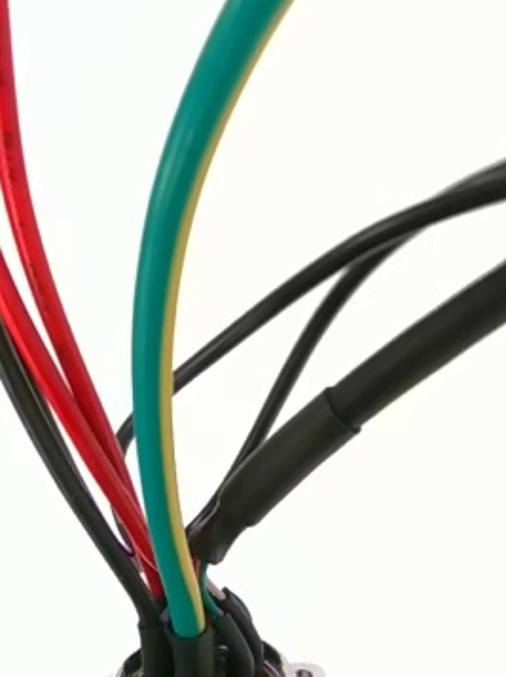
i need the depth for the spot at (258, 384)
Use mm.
286 mm
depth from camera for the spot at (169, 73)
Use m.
0.325 m
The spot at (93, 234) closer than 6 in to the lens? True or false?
false
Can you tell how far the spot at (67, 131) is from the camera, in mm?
337 mm
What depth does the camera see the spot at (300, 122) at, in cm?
30.1 cm
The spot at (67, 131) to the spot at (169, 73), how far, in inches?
2.1 in
